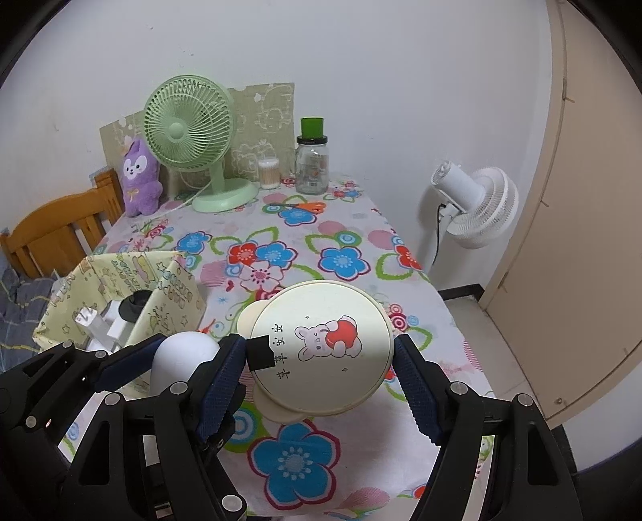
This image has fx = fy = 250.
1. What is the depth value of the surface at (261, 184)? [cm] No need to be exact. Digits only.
61
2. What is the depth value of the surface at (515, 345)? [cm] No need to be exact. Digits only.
98
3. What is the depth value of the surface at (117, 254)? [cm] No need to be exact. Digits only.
25
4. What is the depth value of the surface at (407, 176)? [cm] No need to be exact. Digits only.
73
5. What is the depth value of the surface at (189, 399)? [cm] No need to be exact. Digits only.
7
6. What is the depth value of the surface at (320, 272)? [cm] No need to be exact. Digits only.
37
